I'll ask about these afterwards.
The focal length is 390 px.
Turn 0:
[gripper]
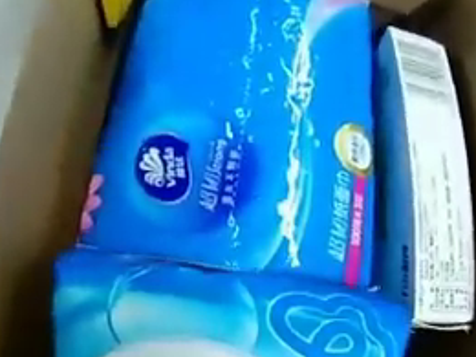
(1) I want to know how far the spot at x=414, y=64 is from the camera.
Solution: Around 13.9 centimeters
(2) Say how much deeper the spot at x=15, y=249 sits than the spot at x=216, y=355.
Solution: Around 2.1 centimeters
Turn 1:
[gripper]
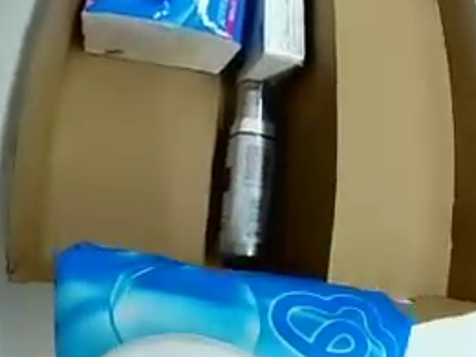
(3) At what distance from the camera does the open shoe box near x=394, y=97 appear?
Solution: Around 23.9 centimeters
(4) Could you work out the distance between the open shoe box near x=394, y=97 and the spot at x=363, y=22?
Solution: Around 5.3 centimeters
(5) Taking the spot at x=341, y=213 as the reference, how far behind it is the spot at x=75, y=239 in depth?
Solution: Around 3.2 centimeters
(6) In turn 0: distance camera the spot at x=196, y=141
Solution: Around 11.9 centimeters
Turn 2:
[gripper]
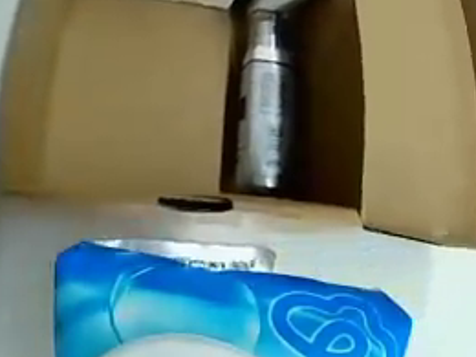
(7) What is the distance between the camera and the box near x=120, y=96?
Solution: Around 22.5 centimeters
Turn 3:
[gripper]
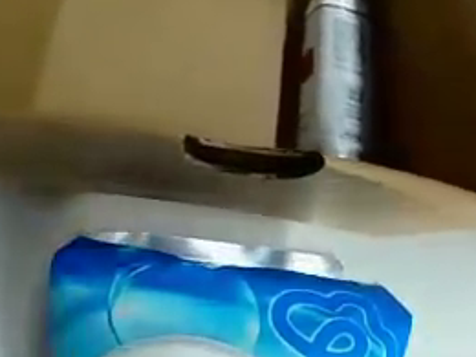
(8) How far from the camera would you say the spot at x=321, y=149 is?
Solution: Around 15.1 centimeters
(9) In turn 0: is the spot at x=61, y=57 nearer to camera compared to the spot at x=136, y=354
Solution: Nope
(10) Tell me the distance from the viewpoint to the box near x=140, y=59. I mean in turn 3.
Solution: Around 16.2 centimeters
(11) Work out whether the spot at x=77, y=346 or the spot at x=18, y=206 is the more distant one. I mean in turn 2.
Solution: The spot at x=18, y=206
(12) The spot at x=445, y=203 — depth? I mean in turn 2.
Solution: Around 21.3 centimeters
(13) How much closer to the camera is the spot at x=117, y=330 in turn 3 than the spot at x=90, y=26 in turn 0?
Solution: 6.4 centimeters
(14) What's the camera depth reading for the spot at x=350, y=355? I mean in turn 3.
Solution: Around 7.4 centimeters
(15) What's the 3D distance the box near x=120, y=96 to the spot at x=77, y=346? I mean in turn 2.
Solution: Around 18.0 centimeters
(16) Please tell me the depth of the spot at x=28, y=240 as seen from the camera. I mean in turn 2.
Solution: Around 20.0 centimeters
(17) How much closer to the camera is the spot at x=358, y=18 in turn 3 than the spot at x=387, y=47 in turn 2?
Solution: 3.3 centimeters
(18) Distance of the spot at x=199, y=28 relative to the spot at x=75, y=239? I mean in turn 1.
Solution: Around 15.1 centimeters
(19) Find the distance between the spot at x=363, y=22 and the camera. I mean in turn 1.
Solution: Around 23.2 centimeters
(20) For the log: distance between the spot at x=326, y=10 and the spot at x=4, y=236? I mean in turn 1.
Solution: Around 25.0 centimeters
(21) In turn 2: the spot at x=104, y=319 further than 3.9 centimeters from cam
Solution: Yep
